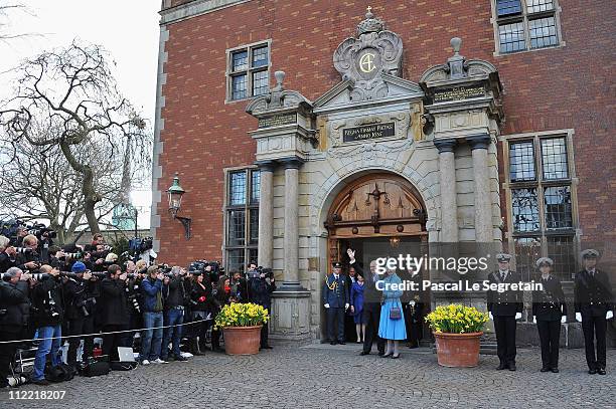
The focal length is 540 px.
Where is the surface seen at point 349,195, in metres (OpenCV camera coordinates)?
(0.94, -0.20, 12.18)

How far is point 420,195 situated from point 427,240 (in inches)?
37.8

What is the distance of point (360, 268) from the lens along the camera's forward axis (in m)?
12.6

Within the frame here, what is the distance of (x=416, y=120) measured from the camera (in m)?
11.3

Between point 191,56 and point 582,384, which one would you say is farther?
point 191,56

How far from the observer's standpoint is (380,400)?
6.41 metres

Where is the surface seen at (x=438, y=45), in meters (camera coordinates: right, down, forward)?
(2.93, -3.57, 12.16)

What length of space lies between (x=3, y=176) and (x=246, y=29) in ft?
45.1

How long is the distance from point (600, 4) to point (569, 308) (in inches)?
241

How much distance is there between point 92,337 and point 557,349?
281 inches

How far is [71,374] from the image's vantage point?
783 cm

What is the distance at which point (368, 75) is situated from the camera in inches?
469

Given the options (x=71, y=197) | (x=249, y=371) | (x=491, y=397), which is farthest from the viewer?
(x=71, y=197)

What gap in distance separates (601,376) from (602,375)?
3.6 inches

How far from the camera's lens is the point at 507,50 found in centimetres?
1165

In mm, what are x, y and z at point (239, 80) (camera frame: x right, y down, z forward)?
(-1867, -3353, 14664)

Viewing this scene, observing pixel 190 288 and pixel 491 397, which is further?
pixel 190 288

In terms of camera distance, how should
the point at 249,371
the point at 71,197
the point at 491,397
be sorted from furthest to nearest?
the point at 71,197 > the point at 249,371 > the point at 491,397

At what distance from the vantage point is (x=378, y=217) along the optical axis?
1175cm

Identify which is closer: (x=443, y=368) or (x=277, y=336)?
(x=443, y=368)

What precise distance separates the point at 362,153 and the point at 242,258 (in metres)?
4.28

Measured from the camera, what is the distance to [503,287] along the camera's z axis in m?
8.85

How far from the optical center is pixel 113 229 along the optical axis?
36.0 metres
